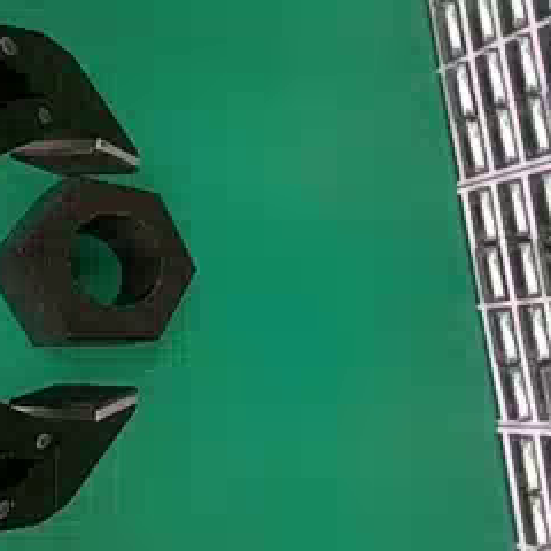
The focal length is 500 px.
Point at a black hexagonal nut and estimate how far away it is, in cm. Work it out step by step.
Position in the image: (118, 212)
Edge pixels: (49, 192), (138, 341)
Span in pixels = sqrt((138 - 49)^2 + (341 - 192)^2) = 174 px
Physical span ≈ 8.7 cm
Depth = focal length * physical span / span in pixels = 500 * 8.7 / 174 = 25.0 cm
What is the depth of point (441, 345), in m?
0.588
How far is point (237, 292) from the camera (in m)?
0.374
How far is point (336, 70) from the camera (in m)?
0.511
